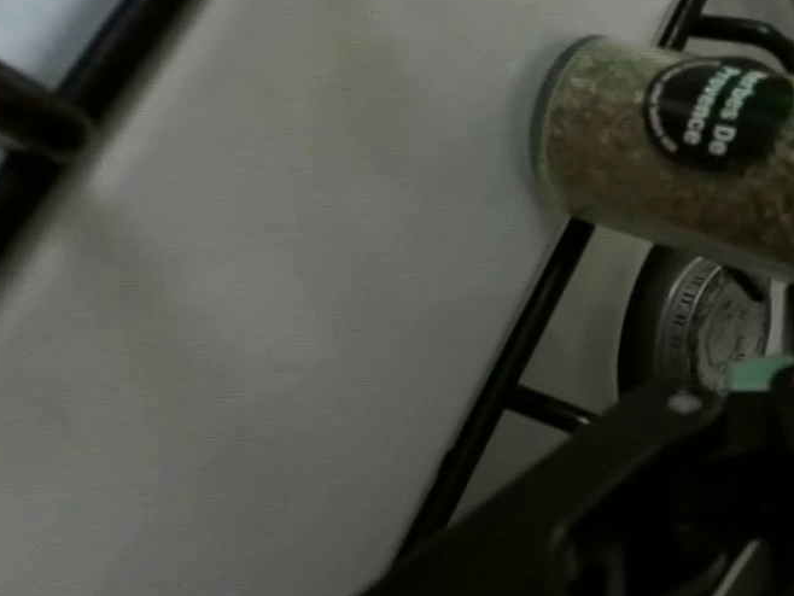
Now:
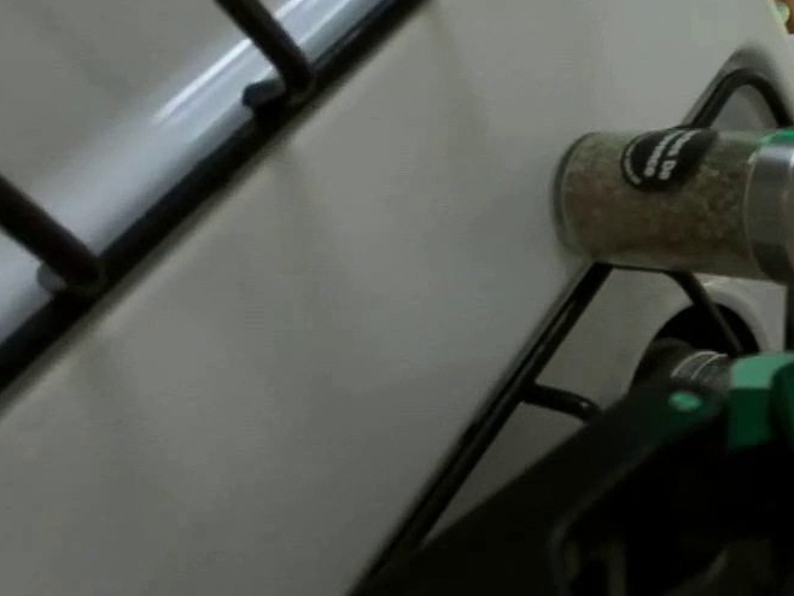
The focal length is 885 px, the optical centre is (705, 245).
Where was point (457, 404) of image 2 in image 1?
[427, 441]
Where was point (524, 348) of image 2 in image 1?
[505, 336]
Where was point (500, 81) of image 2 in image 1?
out of view
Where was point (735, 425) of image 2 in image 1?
on the gripper
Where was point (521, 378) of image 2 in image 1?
[503, 380]
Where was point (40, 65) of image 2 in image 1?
out of view
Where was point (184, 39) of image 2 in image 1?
out of view
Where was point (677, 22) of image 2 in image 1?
out of view
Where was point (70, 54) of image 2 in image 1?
out of view
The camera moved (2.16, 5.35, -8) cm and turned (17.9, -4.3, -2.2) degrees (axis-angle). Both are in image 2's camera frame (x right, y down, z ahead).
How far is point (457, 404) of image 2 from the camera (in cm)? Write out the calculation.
Same point in image 1: (427, 441)
Lens distortion: small
With the camera's turn undone = (427, 441) rotated by (-17.9, 4.3, 2.2) degrees = (455, 744)
Disparity in y = 744 - 404 = 340 px
Pixels from centre = 744 - 245 = 499 px
Depth = (focal length · move down - pixels from centre · move ahead) / disparity = (885 · 5.35 - 499 · (-8)) / 340 = (4734.75 - (-3992)) / 340 = 8726.75 / 340 = 25.7 cm
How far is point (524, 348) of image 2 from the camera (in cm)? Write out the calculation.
Same point in image 1: (505, 336)
Lens distortion: small
With the camera's turn undone = (505, 336) rotated by (-17.9, 4.3, 2.2) degrees = (551, 624)
Disparity in y = 624 - 348 = 276 px
Pixels from centre = 624 - 245 = 379 px
Depth = (focal length · move down - pixels from centre · move ahead) / disparity = (885 · 5.35 - 379 · (-8)) / 276 = (4734.75 - (-3032)) / 276 = 7766.75 / 276 = 28.1 cm
